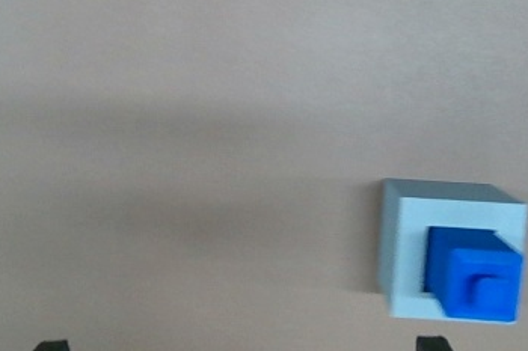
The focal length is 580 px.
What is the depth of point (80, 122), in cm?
49.8
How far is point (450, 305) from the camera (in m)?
0.365
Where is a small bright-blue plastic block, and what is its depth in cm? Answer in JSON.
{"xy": [475, 270], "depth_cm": 36.1}
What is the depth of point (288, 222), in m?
0.501
